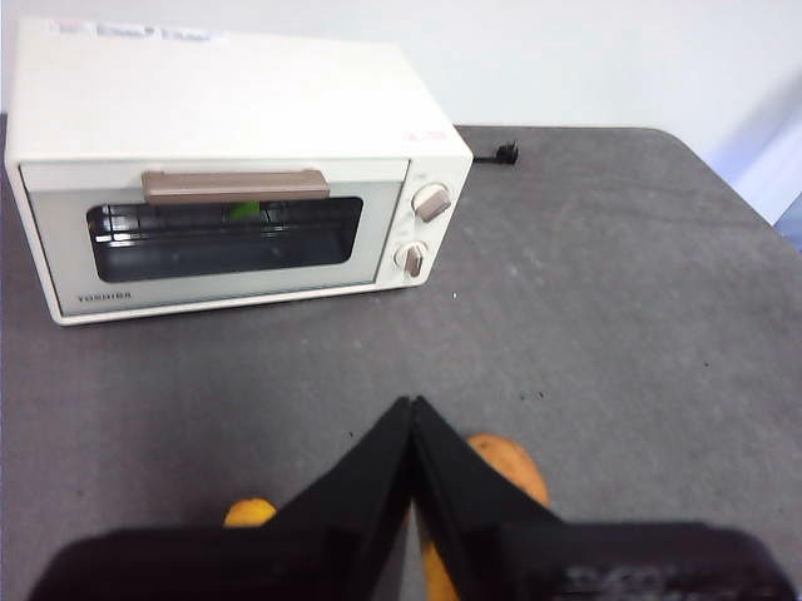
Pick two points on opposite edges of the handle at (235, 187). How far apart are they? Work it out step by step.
Actual span ≈ 13.1 cm
Endpoints: (143, 188), (327, 187)
Apparent span = sqrt((327 - 143)^2 + (188 - 187)^2) = 184 px
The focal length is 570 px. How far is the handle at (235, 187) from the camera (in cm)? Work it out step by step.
Distance from the camera = focal length * actual span / apparent span = 570 * 13.1 / 184 = 40.6 cm
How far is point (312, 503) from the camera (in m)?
0.084
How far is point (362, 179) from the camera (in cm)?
49.2
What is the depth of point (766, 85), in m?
1.162
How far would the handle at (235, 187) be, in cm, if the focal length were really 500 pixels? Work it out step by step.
Distance from the camera = focal length * actual span / apparent span = 500 * 13.1 / 184 = 35.6 cm
